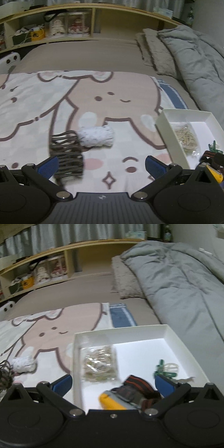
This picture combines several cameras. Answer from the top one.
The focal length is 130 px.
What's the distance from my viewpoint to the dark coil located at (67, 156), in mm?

213 mm.

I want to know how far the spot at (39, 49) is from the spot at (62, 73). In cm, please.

46.4 cm.

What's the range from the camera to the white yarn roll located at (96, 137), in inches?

10.3 in.

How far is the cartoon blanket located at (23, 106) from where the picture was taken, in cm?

32.7 cm.

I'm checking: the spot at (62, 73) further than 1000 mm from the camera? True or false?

False.

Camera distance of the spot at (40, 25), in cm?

78.8 cm.

